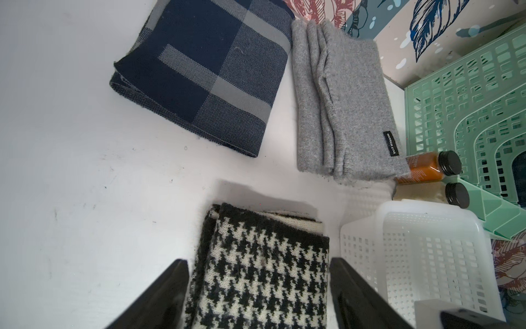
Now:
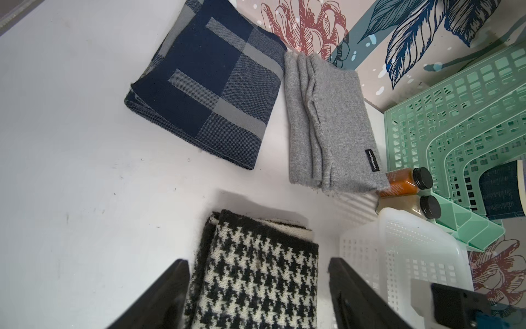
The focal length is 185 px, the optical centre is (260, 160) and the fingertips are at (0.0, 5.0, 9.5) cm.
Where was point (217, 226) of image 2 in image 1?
[217, 221]
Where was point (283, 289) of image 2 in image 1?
[291, 287]
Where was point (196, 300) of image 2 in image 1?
[197, 299]
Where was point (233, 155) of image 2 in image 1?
[235, 142]
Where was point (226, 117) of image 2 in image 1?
[225, 98]
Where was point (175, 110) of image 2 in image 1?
[168, 92]
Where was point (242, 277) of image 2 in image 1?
[245, 276]
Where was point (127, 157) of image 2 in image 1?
[117, 146]
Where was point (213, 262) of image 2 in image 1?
[213, 261]
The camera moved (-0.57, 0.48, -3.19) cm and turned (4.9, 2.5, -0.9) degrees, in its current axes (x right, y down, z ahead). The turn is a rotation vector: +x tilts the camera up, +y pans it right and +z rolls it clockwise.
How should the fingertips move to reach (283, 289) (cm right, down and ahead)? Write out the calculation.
Match in image 1: (291, 287)
Lens distortion: small
Corrected for the turn = (291, 287) rotated by (-4.9, -2.5, 0.9) degrees = (282, 311)
Shift in y = 311 − 289 = 22 px
Pixels from centre = 311 − 160 = 151 px
Depth = (focal length × move down − pixels from centre × move ahead) / shift = (185 × 0.48 − 151 × (-3.19)) / 22 = (88.8 − (-481.69)) / 22 = 570.49 / 22 = 25.9 cm
Right of the camera ≈ 3.4 cm
Down from the camera ≈ 16.9 cm
From the fingertips = (right, down, depth) − fingertips = (3.4, 16.9, 25.9) − (0.0, 5.0, 9.5) = (3.4, 11.9, 16.4) cm
Would closing now pinch that exact spot? no
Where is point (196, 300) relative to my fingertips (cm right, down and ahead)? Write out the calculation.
Match in image 1: (197, 299)
Lens distortion: small
Corrected for the turn = (197, 299) rotated by (-4.9, -2.5, 0.9) degrees = (180, 327)
Shift in y = 327 − 300 = 27 px
Pixels from centre = 327 − 160 = 167 px
Depth = (focal length × move down − pixels from centre × move ahead) / shift = (185 × 0.48 − 167 × (-3.19)) / 27 = (88.8 − (-532.73)) / 27 = 621.53 / 27 = 23.0 cm
Right of the camera ≈ -7.9 cm
Down from the camera ≈ 16.3 cm
From the fingertips = (right, down, depth) − fingertips = (-7.9, 16.3, 23.0) − (0.0, 5.0, 9.5) = (-7.9, 11.3, 13.5) cm
Would closing now pinch that exact spot? no
